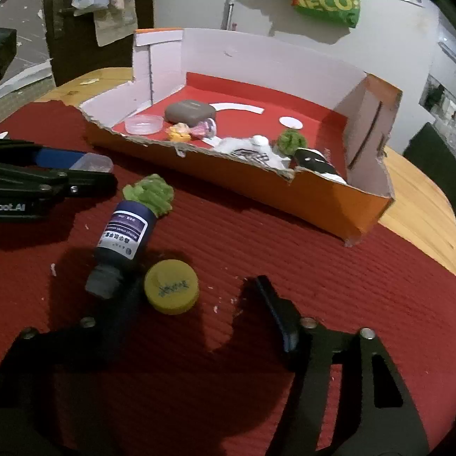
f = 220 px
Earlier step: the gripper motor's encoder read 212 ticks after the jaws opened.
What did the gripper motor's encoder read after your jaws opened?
It read 212 ticks after the jaws opened.
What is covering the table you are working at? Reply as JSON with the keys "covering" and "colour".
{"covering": "cloth", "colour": "dark red"}
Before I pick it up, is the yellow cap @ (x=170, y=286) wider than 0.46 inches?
yes
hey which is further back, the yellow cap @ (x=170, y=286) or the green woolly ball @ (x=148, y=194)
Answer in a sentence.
For the yellow cap @ (x=170, y=286) versus the green woolly ball @ (x=148, y=194), the deeper object is the green woolly ball.
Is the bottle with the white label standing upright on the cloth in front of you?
No, the bottle with the white label is lying on its side.
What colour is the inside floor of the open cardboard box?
Red
